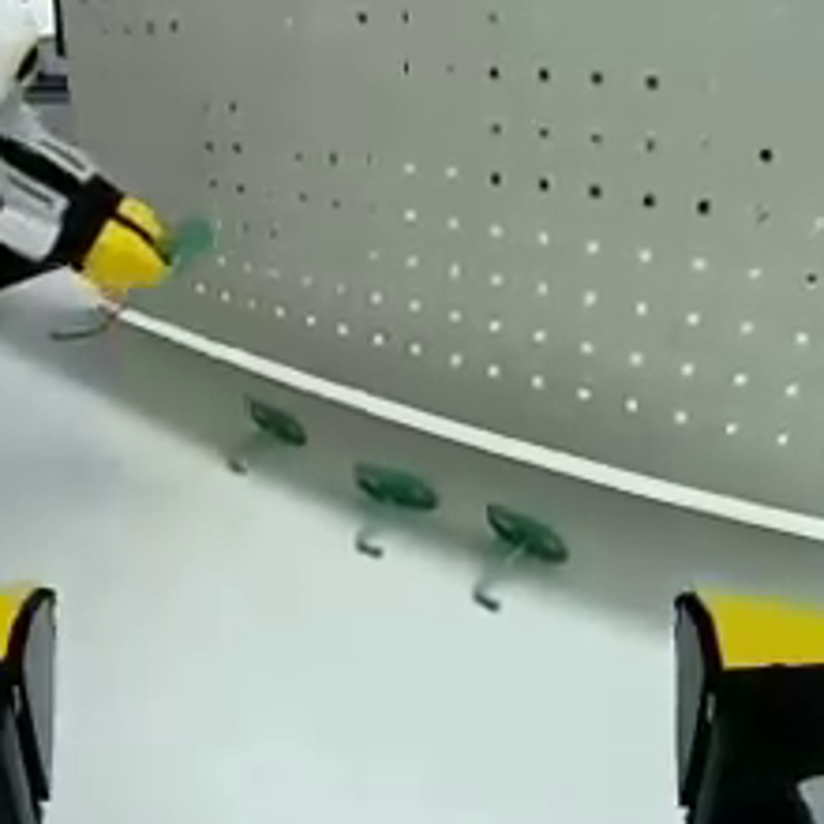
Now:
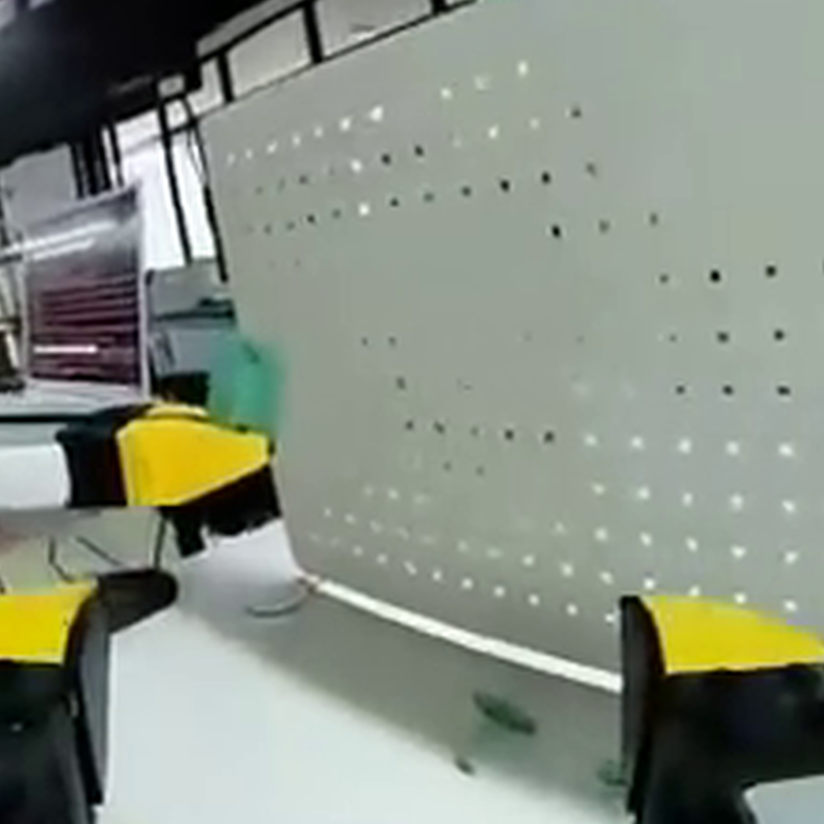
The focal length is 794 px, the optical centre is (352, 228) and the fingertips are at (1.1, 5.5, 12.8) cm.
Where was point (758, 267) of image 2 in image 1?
[572, 74]
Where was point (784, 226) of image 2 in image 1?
[605, 39]
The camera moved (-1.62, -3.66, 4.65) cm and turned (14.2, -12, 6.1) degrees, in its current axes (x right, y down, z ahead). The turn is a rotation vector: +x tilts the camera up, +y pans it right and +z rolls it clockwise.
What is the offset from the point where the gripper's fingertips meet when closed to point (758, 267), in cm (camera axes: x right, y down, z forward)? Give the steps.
Match in image 1: (572, 74)
Lens distortion: too large to triangulate
Estimated depth ≈ 28.7 cm
Right of the camera ≈ 16.2 cm
Down from the camera ≈ 1.6 cm
From the fingertips = (right, down, depth) - fingertips = (16.2, 1.6, 28.7) - (1.1, 5.5, 12.8) = (15.1, -3.9, 15.9) cm
Is that point where the fingertips would close? no
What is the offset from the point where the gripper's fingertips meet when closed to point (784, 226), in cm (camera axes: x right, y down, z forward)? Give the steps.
Match in image 1: (605, 39)
Lens distortion: too large to triangulate
Estimated depth ≈ 27.7 cm
Right of the camera ≈ 16.8 cm
Down from the camera ≈ -0.1 cm
From the fingertips = (right, down, depth) - fingertips = (16.8, -0.1, 27.7) - (1.1, 5.5, 12.8) = (15.7, -5.6, 14.9) cm
Is that point where the fingertips would close? no
